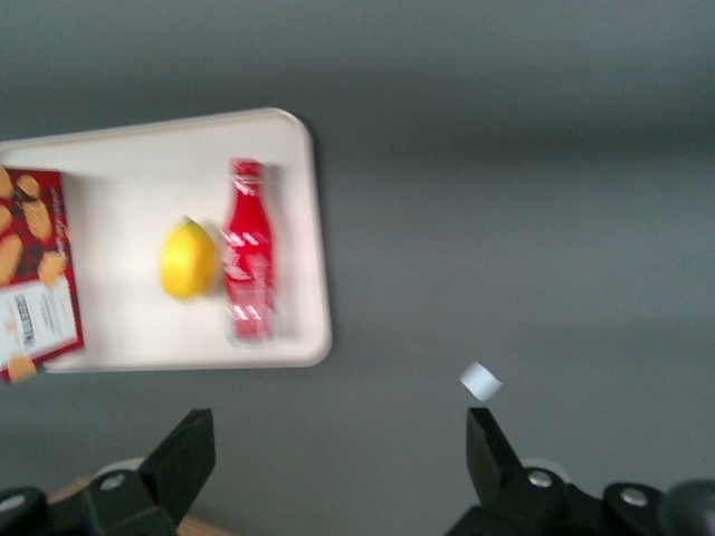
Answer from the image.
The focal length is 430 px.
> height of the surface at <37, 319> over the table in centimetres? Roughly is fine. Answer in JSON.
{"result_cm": 6}
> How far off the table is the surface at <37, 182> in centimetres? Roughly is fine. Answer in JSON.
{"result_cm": 3}
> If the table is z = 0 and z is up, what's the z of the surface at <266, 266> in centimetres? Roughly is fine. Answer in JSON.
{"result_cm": 4}
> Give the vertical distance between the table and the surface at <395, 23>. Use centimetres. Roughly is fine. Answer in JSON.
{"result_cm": 0}
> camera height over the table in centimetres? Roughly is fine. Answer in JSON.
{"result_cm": 45}
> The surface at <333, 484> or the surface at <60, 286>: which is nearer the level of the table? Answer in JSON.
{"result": "surface at <333, 484>"}
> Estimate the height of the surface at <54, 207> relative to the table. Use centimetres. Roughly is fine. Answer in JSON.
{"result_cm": 2}
